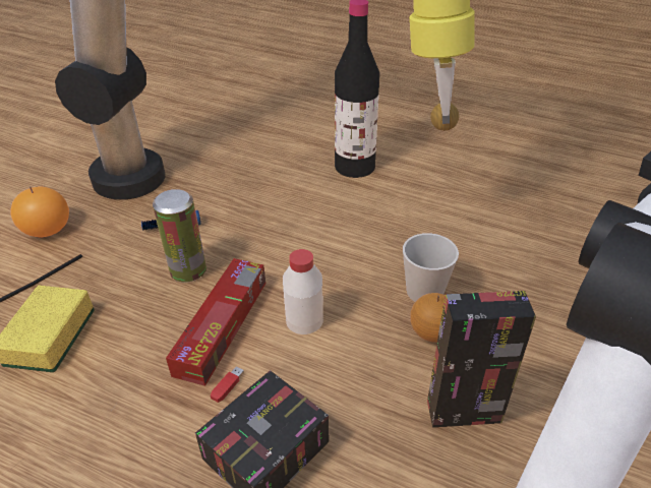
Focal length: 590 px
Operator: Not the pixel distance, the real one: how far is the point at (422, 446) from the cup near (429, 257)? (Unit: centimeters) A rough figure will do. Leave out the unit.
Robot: 28
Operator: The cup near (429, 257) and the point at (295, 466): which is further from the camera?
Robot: cup near (429, 257)
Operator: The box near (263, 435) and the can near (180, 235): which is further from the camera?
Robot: can
